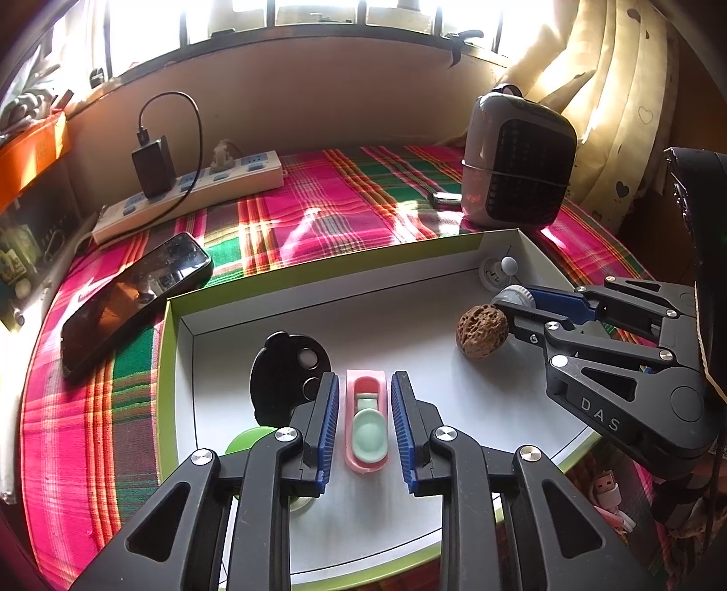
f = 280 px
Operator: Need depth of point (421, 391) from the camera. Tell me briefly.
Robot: I'd say 14.0cm.
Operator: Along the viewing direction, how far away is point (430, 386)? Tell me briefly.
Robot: Estimated at 14.2cm.
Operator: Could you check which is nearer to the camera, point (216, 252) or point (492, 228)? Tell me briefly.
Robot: Pretty sure it's point (216, 252).
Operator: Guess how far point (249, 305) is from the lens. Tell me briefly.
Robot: The camera is 15.1cm from point (249, 305).
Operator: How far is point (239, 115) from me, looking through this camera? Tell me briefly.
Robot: Approximately 32.2cm.
